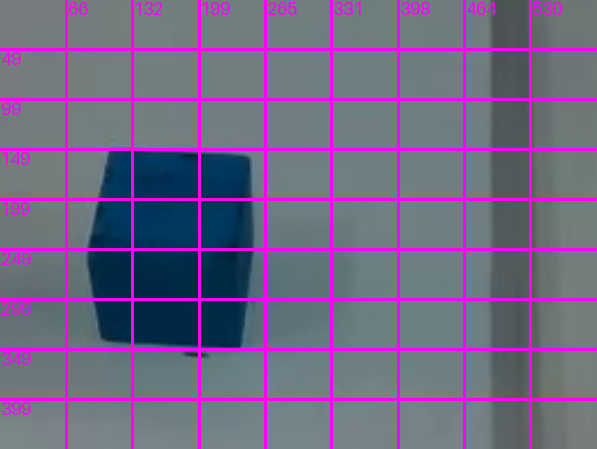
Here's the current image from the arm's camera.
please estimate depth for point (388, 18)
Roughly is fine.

Approx. 580 mm.

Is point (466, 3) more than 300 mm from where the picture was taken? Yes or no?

Yes.

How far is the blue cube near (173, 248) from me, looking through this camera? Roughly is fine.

Approx. 431 mm.

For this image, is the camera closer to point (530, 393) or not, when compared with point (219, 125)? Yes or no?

Yes.

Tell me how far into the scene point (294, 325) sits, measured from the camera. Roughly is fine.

Approx. 471 mm.

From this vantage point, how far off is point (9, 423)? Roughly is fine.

Approx. 447 mm.

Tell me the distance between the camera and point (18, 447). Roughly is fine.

Approx. 441 mm.

